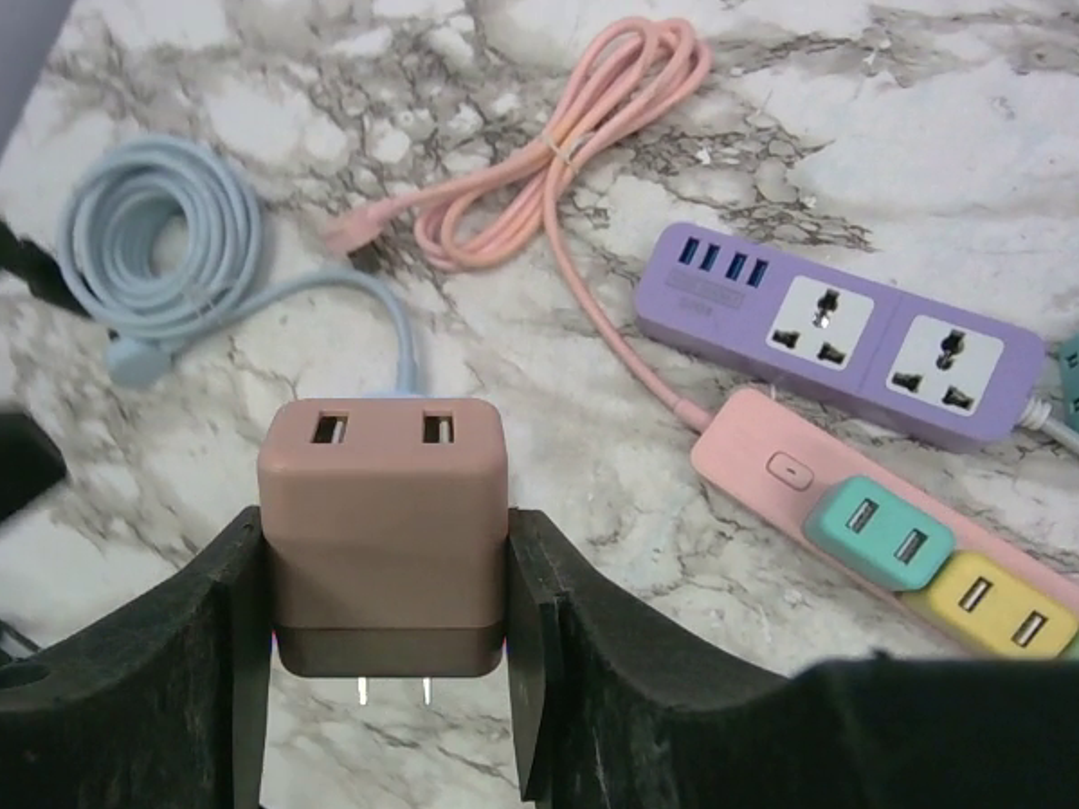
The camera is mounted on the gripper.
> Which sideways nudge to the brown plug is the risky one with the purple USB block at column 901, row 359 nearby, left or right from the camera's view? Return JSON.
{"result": "right"}
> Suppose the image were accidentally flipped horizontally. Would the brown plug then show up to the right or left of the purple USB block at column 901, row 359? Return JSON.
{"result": "right"}
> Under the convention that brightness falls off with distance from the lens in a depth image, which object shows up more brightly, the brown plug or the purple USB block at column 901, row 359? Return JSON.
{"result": "the brown plug"}
